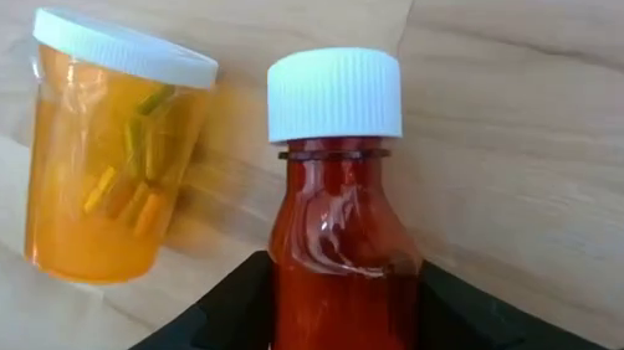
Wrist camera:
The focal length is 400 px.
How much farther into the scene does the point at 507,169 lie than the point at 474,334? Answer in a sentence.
From the camera, the point at 507,169 is more distant than the point at 474,334 by 24 mm.
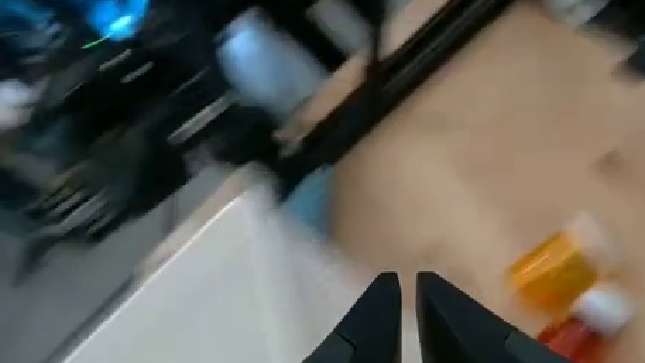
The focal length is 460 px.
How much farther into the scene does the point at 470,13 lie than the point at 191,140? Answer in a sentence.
From the camera, the point at 470,13 is more distant than the point at 191,140 by 147 mm.
